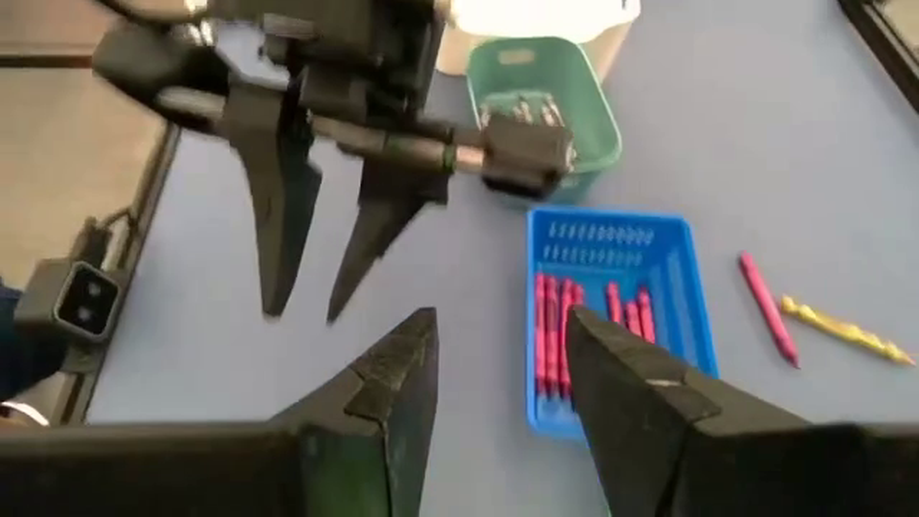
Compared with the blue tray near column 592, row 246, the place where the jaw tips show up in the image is lower.
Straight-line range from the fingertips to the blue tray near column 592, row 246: 260 millimeters.
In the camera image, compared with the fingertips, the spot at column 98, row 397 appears lower.
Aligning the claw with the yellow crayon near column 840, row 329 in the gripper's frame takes 273 millimeters to the right and 115 millimeters down.
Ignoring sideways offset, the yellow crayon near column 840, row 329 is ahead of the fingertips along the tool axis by 206 millimeters.
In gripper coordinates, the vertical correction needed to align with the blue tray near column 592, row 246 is 60 millimeters down.
